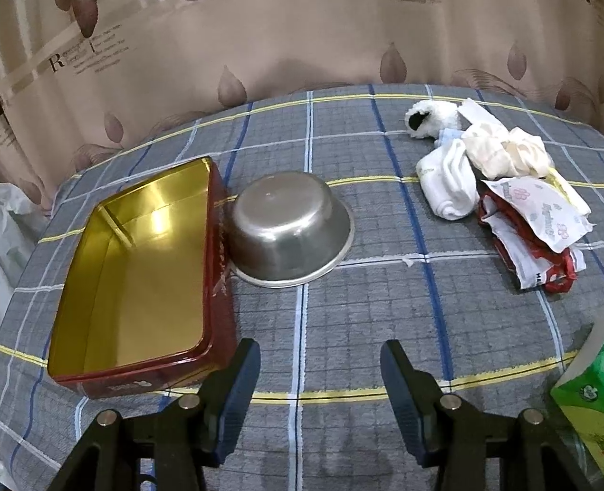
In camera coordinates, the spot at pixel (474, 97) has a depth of 16.2 inches.
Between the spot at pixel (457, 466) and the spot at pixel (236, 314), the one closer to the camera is the spot at pixel (457, 466).
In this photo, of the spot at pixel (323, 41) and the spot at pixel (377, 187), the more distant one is the spot at pixel (323, 41).
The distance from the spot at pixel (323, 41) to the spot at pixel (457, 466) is 20.7 inches.
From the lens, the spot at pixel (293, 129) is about 16.3 inches away.
